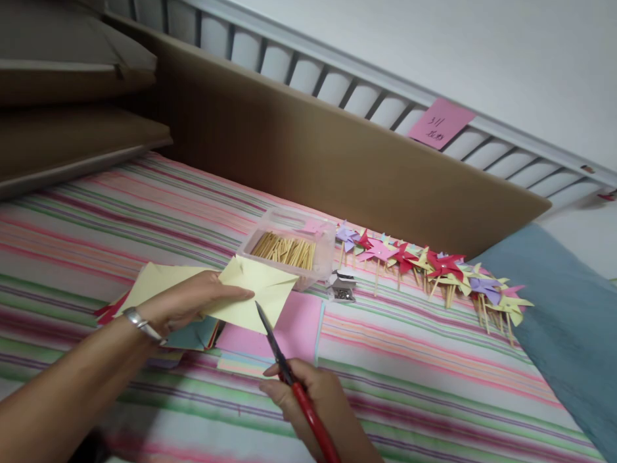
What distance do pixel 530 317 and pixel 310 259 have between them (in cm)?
68.7

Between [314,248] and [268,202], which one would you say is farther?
[268,202]

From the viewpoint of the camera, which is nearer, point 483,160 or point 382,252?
point 382,252

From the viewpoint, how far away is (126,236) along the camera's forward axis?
1.277ft

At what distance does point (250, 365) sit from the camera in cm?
28.4

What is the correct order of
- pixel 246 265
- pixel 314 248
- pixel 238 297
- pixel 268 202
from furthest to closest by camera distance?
1. pixel 268 202
2. pixel 314 248
3. pixel 246 265
4. pixel 238 297

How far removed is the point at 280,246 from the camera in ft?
1.606

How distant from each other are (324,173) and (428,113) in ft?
1.279

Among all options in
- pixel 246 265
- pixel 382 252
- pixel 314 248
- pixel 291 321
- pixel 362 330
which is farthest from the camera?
pixel 382 252

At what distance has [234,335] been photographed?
0.299 m

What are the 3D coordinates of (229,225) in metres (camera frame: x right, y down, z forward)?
(-0.197, -0.019, 0.507)

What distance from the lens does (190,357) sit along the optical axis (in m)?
0.273

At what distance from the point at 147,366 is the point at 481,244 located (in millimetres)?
1060

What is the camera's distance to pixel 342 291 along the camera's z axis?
46.7 centimetres

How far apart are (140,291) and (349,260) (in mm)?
446

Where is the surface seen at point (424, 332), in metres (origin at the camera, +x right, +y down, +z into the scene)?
(0.255, 0.296, 0.461)

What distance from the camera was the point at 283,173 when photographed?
30.28 inches

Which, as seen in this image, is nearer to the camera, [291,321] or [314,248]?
[291,321]

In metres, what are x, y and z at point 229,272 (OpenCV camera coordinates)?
(-0.103, 0.072, 0.266)

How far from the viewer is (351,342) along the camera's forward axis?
1.222 feet

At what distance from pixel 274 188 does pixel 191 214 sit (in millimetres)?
397

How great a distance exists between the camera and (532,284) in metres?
0.655

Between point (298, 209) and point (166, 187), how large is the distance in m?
0.380
